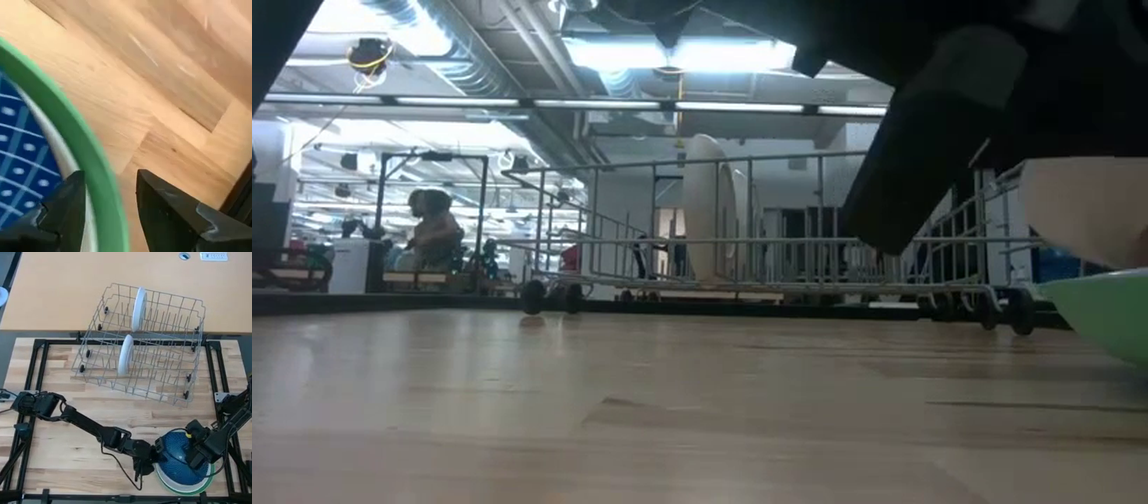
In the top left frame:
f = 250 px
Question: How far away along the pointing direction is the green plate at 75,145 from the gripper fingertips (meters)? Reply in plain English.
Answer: Around 0.027 metres to go.

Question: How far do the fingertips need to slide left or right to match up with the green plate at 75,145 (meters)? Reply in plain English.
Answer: Around 0.019 metres to the left.

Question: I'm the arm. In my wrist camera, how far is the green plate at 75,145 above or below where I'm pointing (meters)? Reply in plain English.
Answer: Jog 0.004 metres up.

